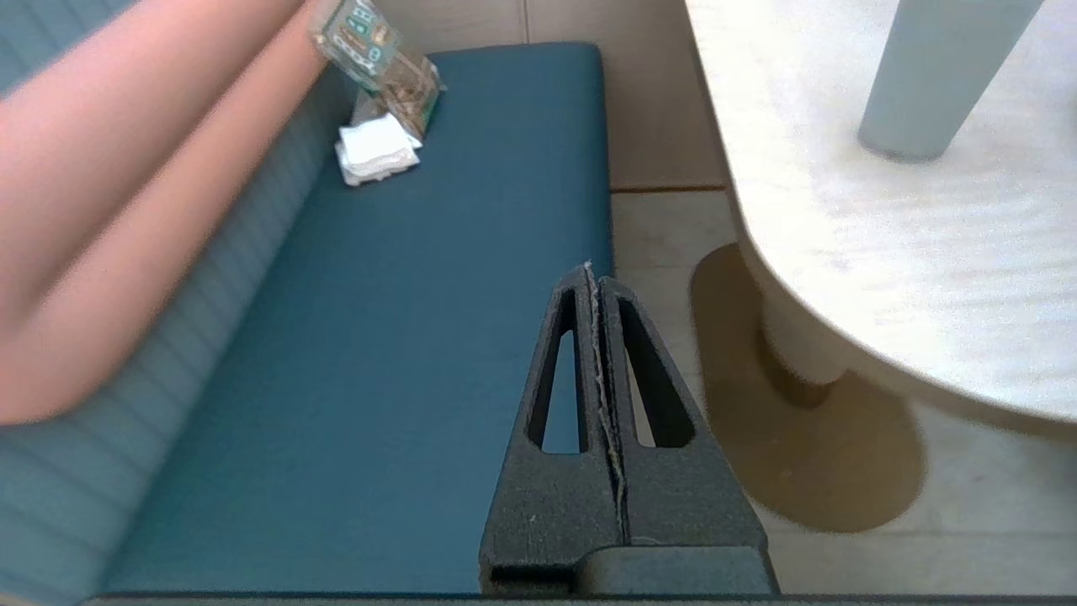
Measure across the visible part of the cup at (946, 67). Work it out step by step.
Real size ≈ 7.4 cm
Endpoints: (889, 30), (983, 92)
Size in pixels = √((983 − 889)² + (92 − 30)²) = 113 px
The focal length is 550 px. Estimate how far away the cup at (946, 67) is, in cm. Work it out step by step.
Distance = focal length × real size ÷ size in pixels = 550 × 7.4 ÷ 113 = 36.0 cm
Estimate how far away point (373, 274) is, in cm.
79.5
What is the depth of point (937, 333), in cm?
29.3
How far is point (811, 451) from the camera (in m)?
1.03
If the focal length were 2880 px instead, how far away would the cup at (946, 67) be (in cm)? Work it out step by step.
Distance = focal length × real size ÷ size in pixels = 2880 × 7.4 ÷ 113 = 188.6 cm
